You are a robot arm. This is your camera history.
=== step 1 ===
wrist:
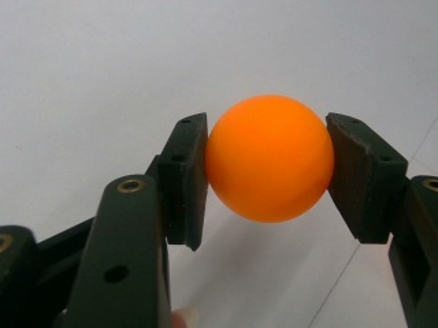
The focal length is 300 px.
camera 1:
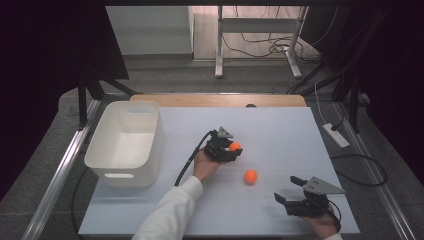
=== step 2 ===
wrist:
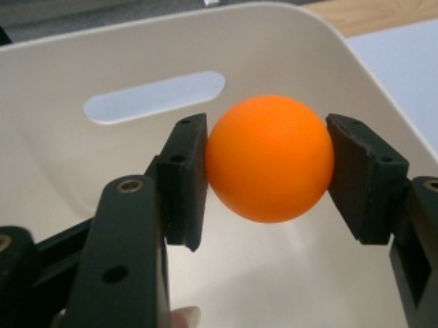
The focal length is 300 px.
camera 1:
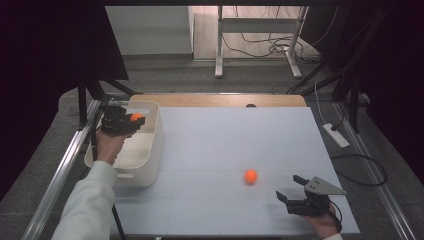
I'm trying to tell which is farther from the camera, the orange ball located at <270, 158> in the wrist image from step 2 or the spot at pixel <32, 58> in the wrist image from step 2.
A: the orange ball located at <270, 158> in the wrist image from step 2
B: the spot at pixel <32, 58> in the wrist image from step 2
B
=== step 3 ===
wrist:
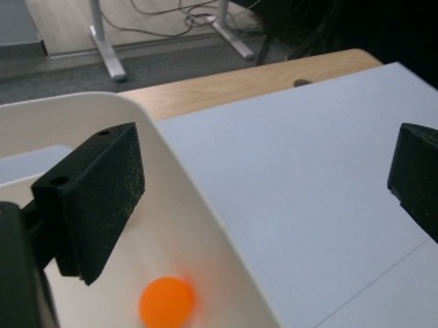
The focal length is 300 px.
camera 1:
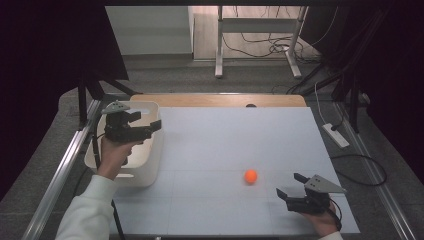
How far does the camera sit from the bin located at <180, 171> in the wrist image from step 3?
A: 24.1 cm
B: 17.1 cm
B
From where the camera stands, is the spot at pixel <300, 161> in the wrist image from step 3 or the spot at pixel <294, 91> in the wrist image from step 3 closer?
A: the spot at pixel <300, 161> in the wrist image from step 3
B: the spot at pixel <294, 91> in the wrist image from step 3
A
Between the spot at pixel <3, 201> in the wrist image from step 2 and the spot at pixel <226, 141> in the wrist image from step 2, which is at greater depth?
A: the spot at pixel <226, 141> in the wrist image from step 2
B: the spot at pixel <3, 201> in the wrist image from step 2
B
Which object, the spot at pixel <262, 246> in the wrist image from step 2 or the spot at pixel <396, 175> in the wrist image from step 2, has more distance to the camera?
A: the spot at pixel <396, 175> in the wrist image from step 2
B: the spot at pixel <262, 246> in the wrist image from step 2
B
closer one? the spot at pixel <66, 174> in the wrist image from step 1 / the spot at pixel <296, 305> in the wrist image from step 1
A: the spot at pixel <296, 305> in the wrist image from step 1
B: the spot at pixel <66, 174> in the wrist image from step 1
A
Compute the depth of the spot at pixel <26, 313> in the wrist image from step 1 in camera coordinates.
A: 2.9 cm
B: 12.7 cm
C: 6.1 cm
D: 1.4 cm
C
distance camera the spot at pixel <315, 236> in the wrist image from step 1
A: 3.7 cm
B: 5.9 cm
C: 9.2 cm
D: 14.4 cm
D
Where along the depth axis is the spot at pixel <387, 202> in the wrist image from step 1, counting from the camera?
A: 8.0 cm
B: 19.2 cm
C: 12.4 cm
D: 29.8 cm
A
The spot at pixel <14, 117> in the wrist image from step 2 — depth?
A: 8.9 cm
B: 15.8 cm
B
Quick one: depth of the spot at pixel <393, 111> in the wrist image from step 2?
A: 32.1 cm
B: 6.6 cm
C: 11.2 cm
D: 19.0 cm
C
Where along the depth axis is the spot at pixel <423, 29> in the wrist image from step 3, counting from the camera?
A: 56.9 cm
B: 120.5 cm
B
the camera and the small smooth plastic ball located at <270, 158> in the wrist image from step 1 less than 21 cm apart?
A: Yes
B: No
A
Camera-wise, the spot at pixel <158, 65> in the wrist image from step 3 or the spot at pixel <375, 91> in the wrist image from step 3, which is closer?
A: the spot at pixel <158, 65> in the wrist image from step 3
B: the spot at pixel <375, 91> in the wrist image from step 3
B
